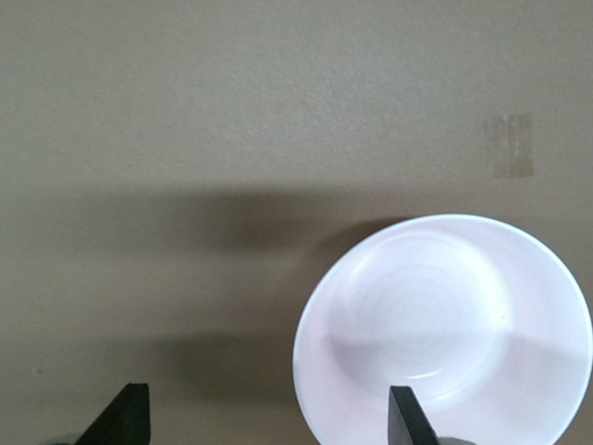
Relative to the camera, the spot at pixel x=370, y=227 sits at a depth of 21.3 centimetres.
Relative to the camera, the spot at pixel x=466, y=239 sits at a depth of 20.5 centimetres.
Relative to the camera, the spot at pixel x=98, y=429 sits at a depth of 11.9 centimetres.
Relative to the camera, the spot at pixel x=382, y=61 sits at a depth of 20.1 centimetres.
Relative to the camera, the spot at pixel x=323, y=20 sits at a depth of 19.8 centimetres.
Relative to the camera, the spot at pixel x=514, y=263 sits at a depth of 19.7 centimetres.
